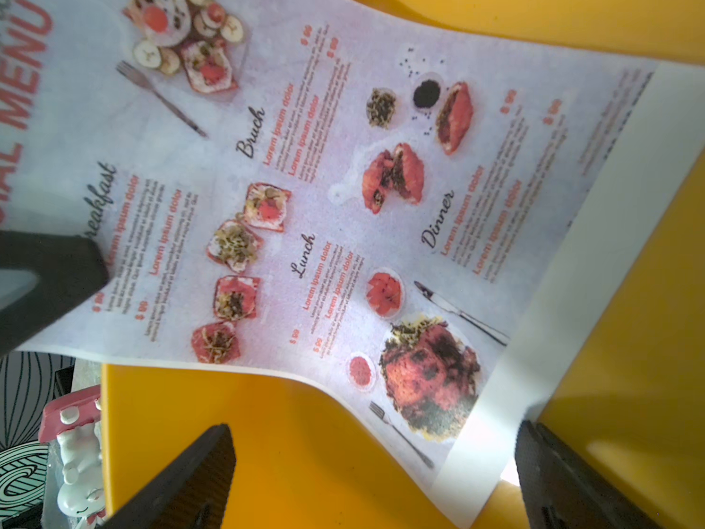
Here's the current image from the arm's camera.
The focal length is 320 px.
| pixel column 9, row 174 observed depth | 9 cm |
| farther item, pixel column 688, row 342 vs pixel column 464, row 399 | pixel column 464, row 399 |
| pixel column 457, row 11-pixel column 540, row 491 closer to camera | pixel column 540, row 491 |
| farther of pixel column 36, row 126 and pixel column 270, row 362 | pixel column 270, row 362 |
| estimated 3D distance, pixel column 36, row 126 to pixel column 270, row 362 | 10 cm |
